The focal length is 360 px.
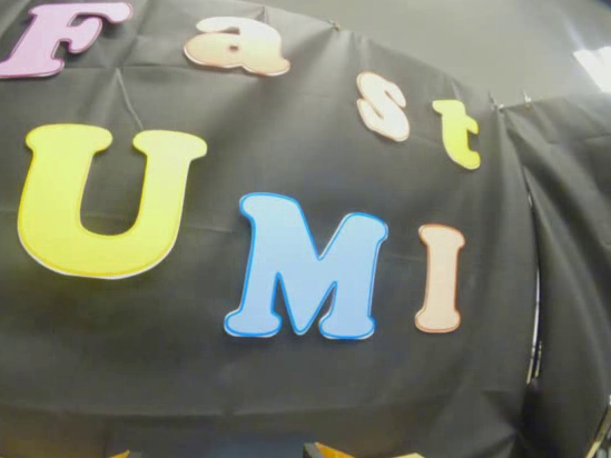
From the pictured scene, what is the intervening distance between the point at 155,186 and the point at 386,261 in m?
0.533

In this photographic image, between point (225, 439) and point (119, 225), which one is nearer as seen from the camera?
point (225, 439)

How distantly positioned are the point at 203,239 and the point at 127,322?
22.1 centimetres

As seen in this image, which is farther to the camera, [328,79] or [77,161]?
[328,79]

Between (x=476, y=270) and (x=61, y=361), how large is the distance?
3.536 ft

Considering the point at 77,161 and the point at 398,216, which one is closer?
the point at 77,161

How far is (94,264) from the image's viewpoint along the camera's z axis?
523 mm

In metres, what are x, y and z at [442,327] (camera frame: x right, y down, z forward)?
(0.382, 0.273, 0.882)

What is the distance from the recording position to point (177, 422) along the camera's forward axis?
0.540 metres

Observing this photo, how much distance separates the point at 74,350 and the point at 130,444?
23.5 cm

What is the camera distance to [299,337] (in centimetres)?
68.8

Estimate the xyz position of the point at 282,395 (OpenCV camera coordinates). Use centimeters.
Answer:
(-3.4, 37.8, 64.7)

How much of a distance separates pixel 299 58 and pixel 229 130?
0.331m

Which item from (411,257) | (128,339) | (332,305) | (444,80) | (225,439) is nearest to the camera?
(225,439)

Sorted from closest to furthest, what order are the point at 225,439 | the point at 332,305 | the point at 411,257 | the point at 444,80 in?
the point at 225,439 → the point at 332,305 → the point at 411,257 → the point at 444,80

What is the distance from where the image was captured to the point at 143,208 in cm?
58.4

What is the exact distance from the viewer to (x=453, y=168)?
0.996m

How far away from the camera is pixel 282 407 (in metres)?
0.642

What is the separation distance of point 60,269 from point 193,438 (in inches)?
15.42

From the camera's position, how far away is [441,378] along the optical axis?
0.851 metres

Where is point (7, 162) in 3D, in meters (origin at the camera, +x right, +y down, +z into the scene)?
(-0.528, -0.178, 0.484)

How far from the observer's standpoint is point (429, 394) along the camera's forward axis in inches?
32.40

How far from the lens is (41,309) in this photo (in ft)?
1.546
